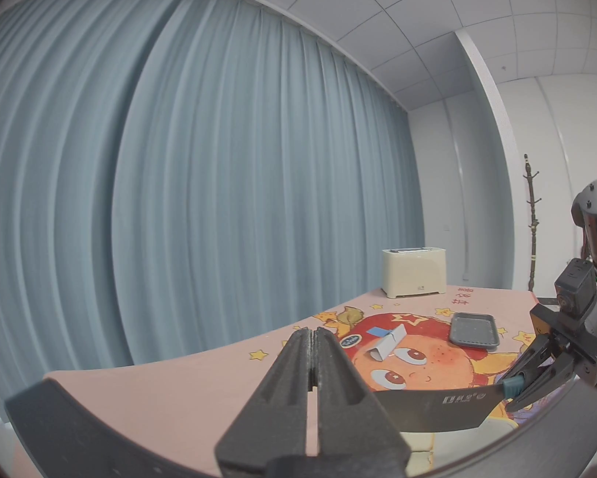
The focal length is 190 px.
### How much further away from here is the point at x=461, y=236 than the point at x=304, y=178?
around 86.7cm

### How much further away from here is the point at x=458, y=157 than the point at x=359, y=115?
around 38.4cm

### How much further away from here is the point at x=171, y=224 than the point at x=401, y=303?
around 15.6cm

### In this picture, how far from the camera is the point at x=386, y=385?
around 23.4cm

